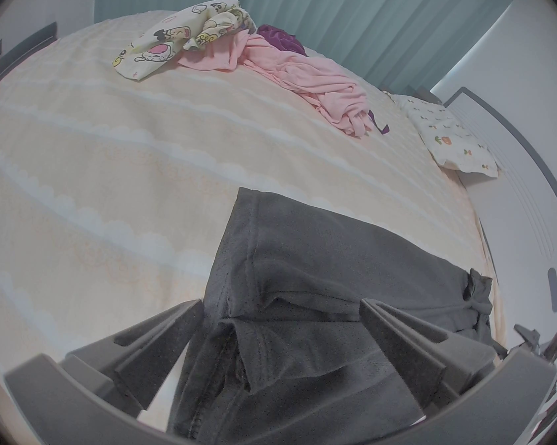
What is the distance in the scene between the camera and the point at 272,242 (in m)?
0.11

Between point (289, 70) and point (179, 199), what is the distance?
28.8 centimetres

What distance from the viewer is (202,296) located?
94 mm

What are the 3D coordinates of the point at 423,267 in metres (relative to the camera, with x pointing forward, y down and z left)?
(0.159, 0.053, -0.168)

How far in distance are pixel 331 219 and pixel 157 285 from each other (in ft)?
0.44

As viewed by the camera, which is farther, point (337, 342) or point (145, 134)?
point (145, 134)

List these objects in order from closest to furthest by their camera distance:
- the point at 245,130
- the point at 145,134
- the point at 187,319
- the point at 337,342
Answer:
1. the point at 187,319
2. the point at 337,342
3. the point at 145,134
4. the point at 245,130

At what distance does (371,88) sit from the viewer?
0.70 meters

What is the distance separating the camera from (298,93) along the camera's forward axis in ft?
0.85

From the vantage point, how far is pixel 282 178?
0.15m

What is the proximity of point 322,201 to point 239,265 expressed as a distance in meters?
0.10

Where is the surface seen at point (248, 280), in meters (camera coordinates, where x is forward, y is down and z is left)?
(0.092, 0.032, 0.017)

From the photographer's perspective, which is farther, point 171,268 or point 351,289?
point 351,289

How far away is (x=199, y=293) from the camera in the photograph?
94 mm

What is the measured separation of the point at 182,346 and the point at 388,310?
10.3 centimetres

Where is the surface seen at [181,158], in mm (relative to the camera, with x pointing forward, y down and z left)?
(123, -51, 78)

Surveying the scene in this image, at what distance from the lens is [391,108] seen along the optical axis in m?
0.61

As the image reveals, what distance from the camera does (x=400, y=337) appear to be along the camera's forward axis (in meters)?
0.05

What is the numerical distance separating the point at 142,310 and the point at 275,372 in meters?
0.08

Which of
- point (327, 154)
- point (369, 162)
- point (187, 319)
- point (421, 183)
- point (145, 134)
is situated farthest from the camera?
point (421, 183)

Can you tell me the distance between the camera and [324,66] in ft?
0.73

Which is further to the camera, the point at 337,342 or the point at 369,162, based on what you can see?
the point at 369,162

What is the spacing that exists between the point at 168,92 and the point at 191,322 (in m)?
0.24
